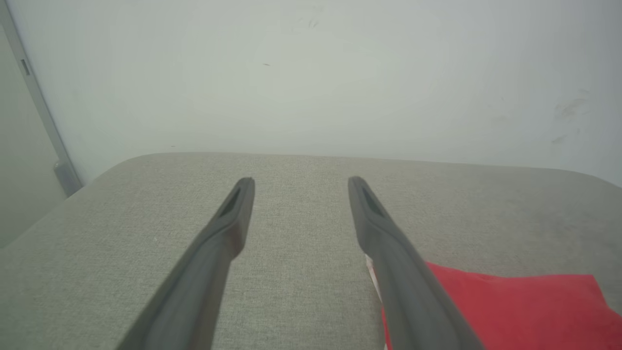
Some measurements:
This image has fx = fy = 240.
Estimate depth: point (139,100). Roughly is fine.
25 in
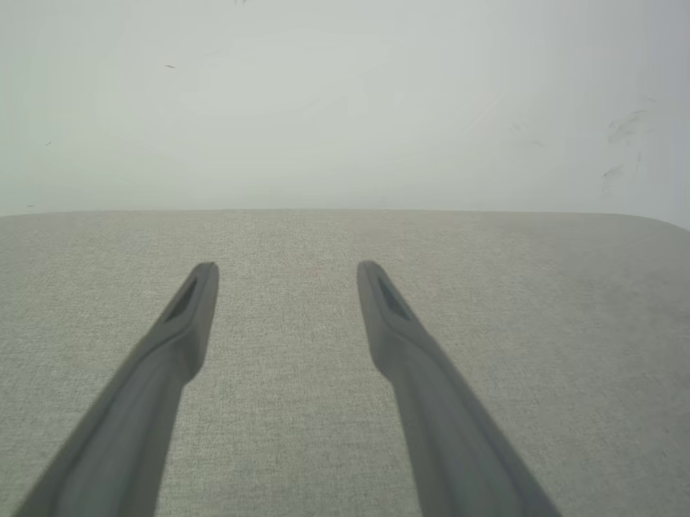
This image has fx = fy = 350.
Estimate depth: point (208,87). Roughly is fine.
20 in
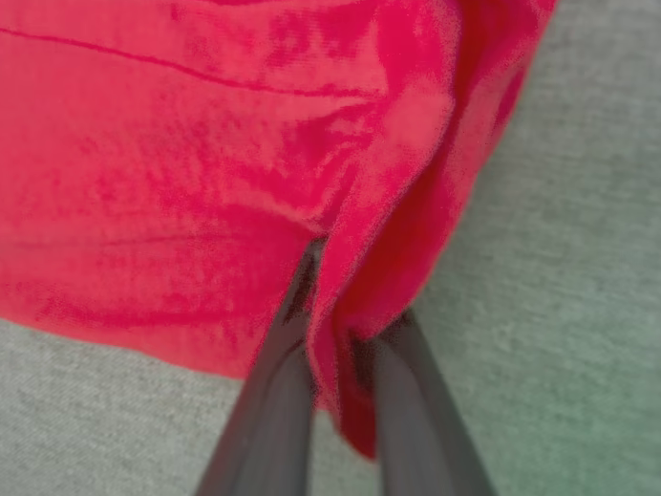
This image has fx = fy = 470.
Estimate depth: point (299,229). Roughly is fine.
4 in
